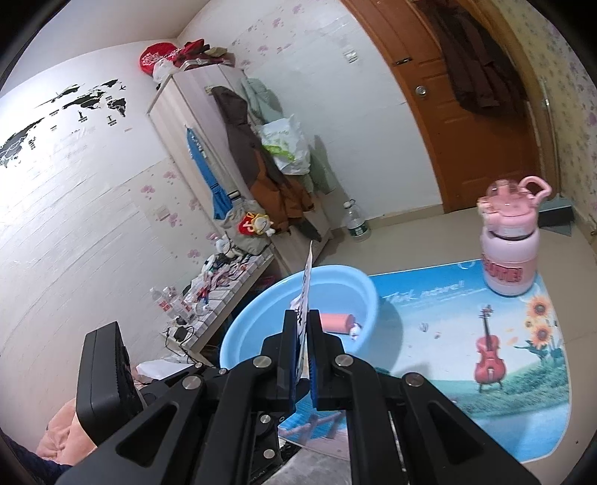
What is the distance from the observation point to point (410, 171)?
1.424m

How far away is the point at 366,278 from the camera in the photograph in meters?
0.323

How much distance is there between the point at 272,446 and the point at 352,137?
1.725 metres

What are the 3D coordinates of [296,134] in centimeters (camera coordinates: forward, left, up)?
(123.5, 1.7, 72.6)

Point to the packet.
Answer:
(307, 287)

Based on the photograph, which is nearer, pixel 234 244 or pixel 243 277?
pixel 243 277

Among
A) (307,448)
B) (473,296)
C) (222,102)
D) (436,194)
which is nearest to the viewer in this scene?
(307,448)

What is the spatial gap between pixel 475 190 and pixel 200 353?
6.684ft

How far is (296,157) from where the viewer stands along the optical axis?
1.221 metres

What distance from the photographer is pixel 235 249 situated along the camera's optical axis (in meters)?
1.404

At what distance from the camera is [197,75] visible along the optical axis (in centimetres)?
101.6

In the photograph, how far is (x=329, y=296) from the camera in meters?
0.407

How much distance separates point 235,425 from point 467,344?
321 millimetres

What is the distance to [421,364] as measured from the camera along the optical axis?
254mm

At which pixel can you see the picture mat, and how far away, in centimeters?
(466,336), 24.4 centimeters

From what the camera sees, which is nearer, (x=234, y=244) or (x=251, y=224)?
(x=251, y=224)

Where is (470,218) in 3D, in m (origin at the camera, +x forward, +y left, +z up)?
(1.246, -1.192, 0.259)

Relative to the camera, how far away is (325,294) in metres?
0.412

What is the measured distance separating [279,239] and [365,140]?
93.8 cm

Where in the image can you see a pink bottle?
(509, 239)

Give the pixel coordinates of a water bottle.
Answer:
[356, 222]
